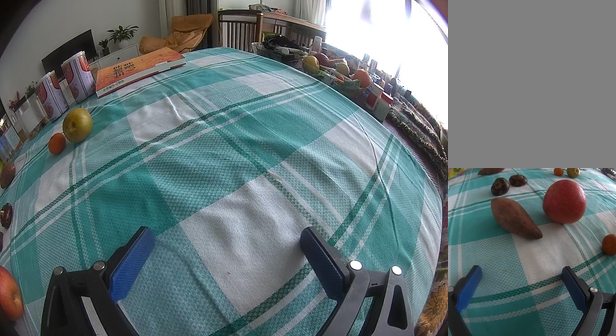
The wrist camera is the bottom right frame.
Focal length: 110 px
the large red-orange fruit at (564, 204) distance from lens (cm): 12
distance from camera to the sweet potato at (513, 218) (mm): 128
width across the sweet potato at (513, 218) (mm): 36
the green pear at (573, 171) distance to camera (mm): 280
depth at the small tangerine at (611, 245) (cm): 11
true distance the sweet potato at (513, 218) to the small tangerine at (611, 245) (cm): 14
